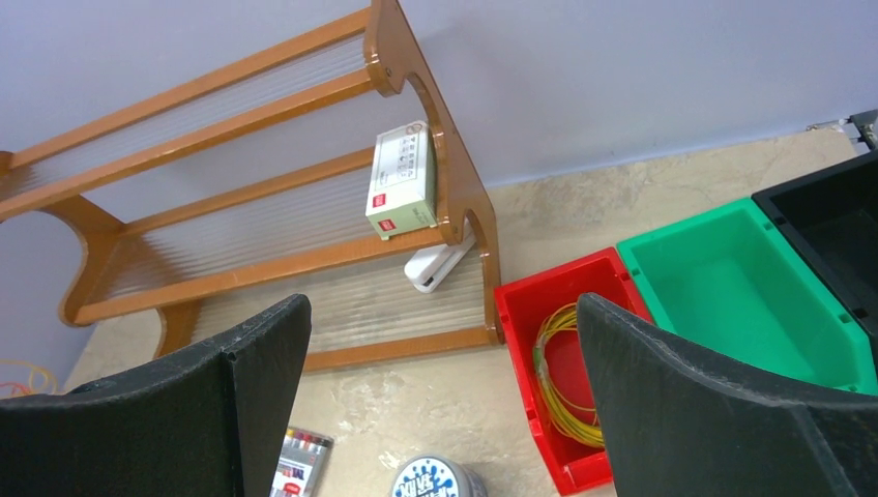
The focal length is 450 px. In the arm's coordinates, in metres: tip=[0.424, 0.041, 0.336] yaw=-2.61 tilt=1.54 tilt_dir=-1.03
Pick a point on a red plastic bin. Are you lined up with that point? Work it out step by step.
Red plastic bin: at (531, 297)
Spot straight below the gripper: (574, 469)
Error right in the picture ≈ -0.013 m
Error up in the picture ≈ 0.150 m
Picture right, in the arm's axes = (cos(yaw), sin(yaw)) = (cos(-2.61), sin(-2.61)) = (-0.862, -0.507)
Picture up, in the arm's axes = (-sin(yaw), cos(yaw)) = (0.507, -0.862)
Move = error right × picture right + error up × picture up = -0.013 × (-0.862, -0.507) + 0.150 × (0.507, -0.862) = (0.087, -0.123) m
Target = tip + move = (0.424, 0.041) + (0.087, -0.123) = (0.511, -0.082) m
Distance to move = √(0.087² + (-0.123)²) = 0.151 m
Lined up (within 0.02 m)? 0.151 ≥ 0.02, so no
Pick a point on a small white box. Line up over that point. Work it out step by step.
Small white box: at (401, 204)
Spot straight below the gripper: (574, 469)
Error right in the picture ≈ -0.088 m
Error up in the picture ≈ 0.180 m
Picture right, in the arm's axes = (cos(yaw), sin(yaw)) = (cos(-2.61), sin(-2.61)) = (-0.862, -0.507)
Picture up, in the arm's axes = (-sin(yaw), cos(yaw)) = (0.507, -0.862)
Move = error right × picture right + error up × picture up = -0.088 × (-0.862, -0.507) + 0.180 × (0.507, -0.862) = (0.167, -0.111) m
Target = tip + move = (0.424, 0.041) + (0.167, -0.111) = (0.591, -0.070) m
Distance to move = √(0.167² + (-0.111)²) = 0.201 m
Lined up before the move (within 0.02 m)? 0.201 ≥ 0.02, so no
